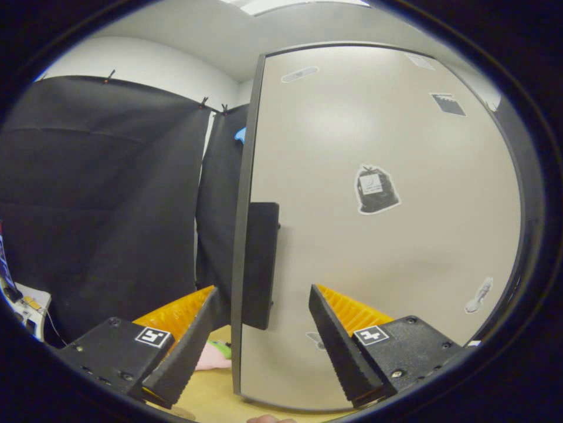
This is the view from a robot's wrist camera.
Input: Estimate how far from the lens the spot at <207, 327> is. (in inches)
Output: 3.8in
Input: What's the range from the camera to the spot at <392, 124>? (in inches)
Output: 5.7in
Input: Report the point-to-point distance between the spot at <336, 273> and the spot at <403, 282>. (in inches)
Output: 2.5in
Input: Please determine whether the spot at <143, 325> is closer to the camera than the spot at <336, 273>.
Output: yes
Input: distance from camera to the spot at <351, 248>? (in inches)
Output: 6.0in
Input: How much is the distance from the spot at <392, 124> to the spot at <207, 327>? (in inches)
Output: 10.0in
